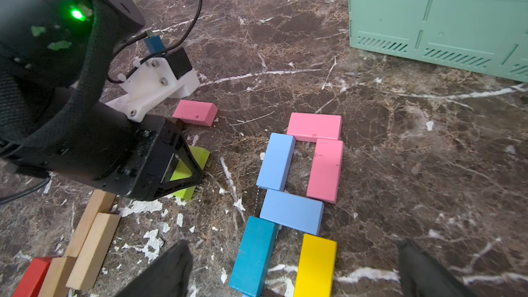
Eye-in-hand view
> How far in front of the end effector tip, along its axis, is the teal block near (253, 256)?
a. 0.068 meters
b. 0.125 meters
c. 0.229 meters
a
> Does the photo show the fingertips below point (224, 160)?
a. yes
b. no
a
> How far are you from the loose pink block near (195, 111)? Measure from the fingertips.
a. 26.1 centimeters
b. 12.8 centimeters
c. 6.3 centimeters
a
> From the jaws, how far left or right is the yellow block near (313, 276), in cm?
1.7 centimeters to the right
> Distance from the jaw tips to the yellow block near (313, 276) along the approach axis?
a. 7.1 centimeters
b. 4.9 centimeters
b
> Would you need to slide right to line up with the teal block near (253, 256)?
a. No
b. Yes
a
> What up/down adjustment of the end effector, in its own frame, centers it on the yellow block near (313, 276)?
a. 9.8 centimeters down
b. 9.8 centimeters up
a
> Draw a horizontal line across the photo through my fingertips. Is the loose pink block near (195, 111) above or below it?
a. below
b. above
b
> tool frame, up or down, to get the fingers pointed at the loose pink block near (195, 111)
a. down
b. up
a
